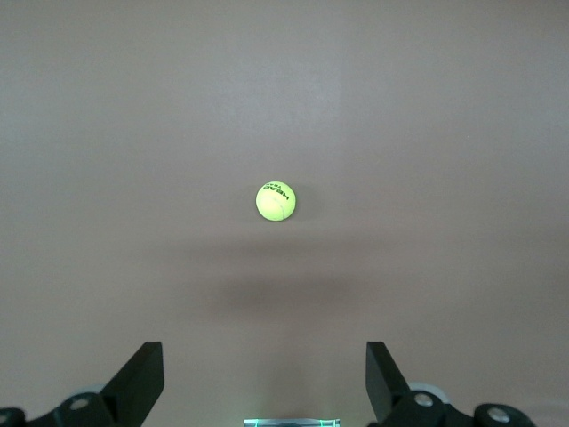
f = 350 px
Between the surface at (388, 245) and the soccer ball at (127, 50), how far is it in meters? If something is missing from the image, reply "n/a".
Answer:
n/a
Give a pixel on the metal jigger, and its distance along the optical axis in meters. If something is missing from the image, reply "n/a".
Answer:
n/a
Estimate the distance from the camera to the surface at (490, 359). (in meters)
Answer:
0.667 metres
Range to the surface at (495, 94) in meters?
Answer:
0.581 metres
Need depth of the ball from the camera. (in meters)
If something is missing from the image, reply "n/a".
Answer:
0.560 metres
